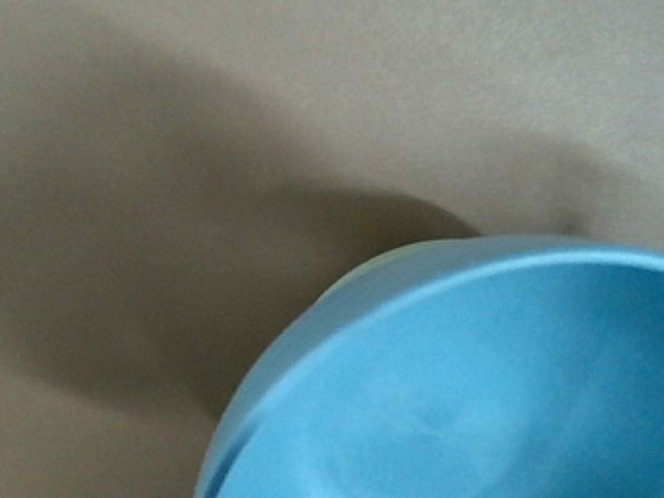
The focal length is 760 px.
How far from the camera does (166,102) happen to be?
10.43 inches

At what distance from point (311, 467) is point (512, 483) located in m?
0.053

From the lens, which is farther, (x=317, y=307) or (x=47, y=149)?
(x=47, y=149)

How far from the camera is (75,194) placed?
0.269 m

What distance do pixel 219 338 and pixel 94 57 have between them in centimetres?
11.7

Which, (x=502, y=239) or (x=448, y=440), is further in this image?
(x=448, y=440)

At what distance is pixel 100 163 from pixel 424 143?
120 mm

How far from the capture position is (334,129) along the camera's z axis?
28.1cm

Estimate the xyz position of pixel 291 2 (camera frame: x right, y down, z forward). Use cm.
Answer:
(-1.4, -8.4, 26.3)

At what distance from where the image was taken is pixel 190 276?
28.9 cm

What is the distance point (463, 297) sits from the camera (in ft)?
0.577

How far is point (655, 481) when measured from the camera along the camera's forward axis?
18.2 centimetres

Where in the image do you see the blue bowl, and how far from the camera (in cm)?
(549,473), 19.6 cm

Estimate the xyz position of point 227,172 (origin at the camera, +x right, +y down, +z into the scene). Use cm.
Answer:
(-3.9, -2.8, 27.8)

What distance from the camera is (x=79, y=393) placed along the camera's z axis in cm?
29.6

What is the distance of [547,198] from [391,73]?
8.2 cm

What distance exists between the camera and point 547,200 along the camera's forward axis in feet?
1.014

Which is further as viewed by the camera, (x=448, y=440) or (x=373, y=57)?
(x=373, y=57)
